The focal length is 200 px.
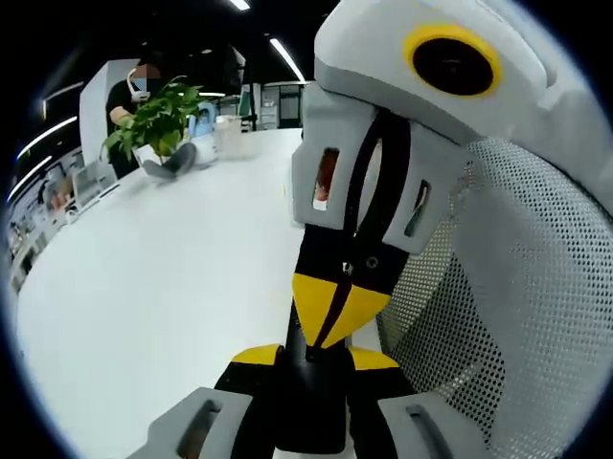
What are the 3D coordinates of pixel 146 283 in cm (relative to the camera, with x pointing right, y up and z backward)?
(-18.7, -3.9, -15.9)

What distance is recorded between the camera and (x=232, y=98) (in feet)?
14.373

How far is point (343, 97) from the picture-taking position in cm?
6.1

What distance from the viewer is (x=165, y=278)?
168mm

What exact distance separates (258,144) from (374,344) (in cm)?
84.2

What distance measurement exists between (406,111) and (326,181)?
0.146 feet

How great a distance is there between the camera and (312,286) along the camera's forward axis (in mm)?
84

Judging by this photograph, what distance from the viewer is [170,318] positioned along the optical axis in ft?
0.437

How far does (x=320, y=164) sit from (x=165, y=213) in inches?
13.60

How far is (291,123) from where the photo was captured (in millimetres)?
4881

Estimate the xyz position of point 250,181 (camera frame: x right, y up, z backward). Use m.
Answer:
(-0.137, 0.136, -0.379)

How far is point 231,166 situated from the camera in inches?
18.79

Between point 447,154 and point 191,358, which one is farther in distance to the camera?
point 191,358

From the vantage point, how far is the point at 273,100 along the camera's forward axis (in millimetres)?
4550

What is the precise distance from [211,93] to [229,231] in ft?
22.201

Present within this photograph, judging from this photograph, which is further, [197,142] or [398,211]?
[197,142]

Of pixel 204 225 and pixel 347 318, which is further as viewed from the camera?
pixel 204 225

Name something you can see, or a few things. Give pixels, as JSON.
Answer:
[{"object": "seated person", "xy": [130, 90]}]
